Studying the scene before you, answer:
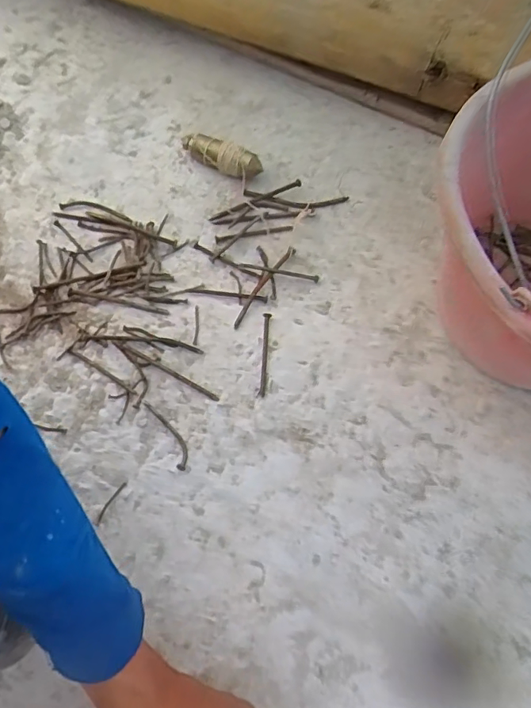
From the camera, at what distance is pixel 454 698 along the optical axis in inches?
14.89

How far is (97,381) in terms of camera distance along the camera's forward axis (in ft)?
1.478

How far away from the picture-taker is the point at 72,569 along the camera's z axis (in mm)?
284

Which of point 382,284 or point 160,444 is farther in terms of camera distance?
point 382,284

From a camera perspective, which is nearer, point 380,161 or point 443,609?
point 443,609

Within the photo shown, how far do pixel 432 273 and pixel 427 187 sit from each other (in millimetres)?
96

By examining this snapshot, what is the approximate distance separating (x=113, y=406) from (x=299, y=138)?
326 millimetres

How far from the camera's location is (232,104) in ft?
1.778

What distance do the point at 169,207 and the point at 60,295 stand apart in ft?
0.433

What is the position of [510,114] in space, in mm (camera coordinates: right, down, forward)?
(186, -181, 399)

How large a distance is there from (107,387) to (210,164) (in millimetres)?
236

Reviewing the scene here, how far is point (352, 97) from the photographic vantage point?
547 millimetres

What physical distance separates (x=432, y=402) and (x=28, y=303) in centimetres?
36.4

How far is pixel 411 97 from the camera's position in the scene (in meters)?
0.528

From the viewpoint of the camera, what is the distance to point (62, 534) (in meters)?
0.288

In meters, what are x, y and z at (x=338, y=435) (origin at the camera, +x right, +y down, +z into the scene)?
(0.061, 0.069, 0.442)

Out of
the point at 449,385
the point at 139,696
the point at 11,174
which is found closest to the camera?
the point at 139,696

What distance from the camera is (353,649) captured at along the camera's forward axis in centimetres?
38.9

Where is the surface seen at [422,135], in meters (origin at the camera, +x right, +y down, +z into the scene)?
(0.162, -0.225, 0.541)

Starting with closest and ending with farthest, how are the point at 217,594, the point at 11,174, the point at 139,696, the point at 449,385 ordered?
1. the point at 139,696
2. the point at 217,594
3. the point at 449,385
4. the point at 11,174

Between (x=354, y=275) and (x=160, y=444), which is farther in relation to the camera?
(x=354, y=275)

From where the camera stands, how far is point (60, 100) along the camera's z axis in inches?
21.25

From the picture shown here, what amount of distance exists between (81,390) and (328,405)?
0.211 m
